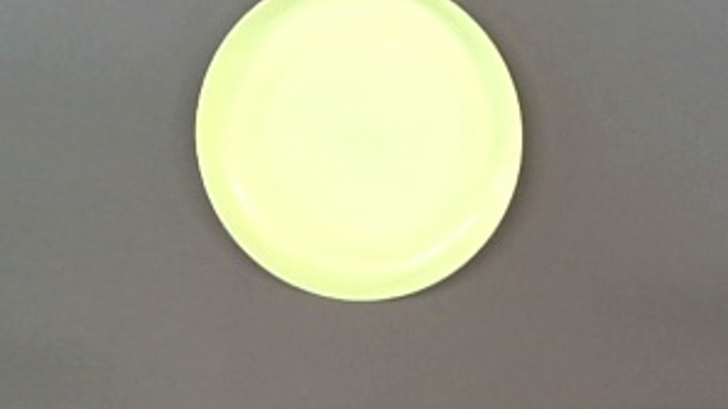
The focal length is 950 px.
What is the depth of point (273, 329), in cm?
58.9
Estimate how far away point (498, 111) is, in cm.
53.7
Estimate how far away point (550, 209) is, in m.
0.560
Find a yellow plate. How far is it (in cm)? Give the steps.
Position in the image: (356, 106)
Edges: (197, 135), (520, 135)
Apparent size = 520 − 197 = 323 px
Actual size ≈ 18.4 cm
Distance from the camera = focal length × actual size / apparent size = 950 × 18.4 / 323 = 54.1 cm
